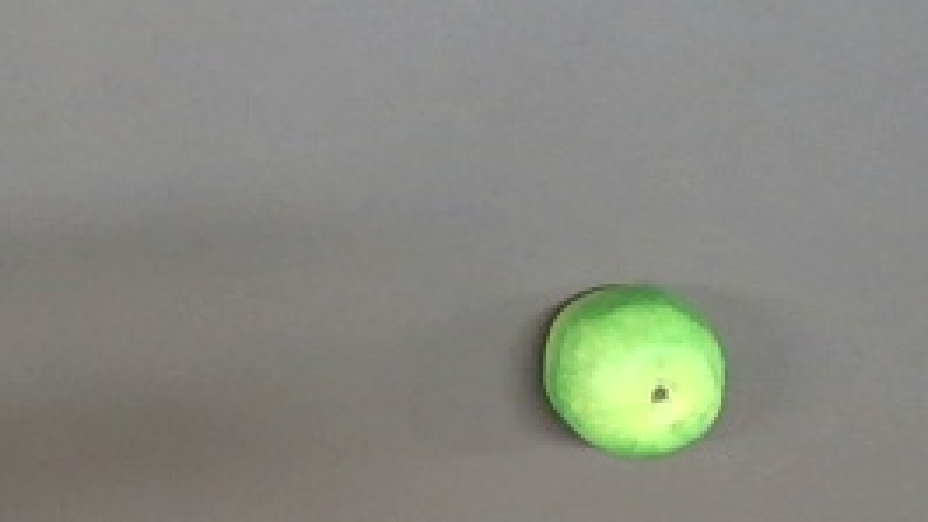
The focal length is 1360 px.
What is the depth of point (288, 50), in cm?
63.6
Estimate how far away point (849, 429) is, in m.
0.66
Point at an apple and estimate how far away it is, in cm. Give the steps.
Pixel: (639, 366)
Edges: (544, 371), (723, 371)
Size in the image = 723 − 544 = 179 px
Physical size ≈ 7.8 cm
Distance = focal length × physical size ÷ size in the image = 1360 × 7.8 ÷ 179 = 59.3 cm
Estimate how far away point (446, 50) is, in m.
0.63
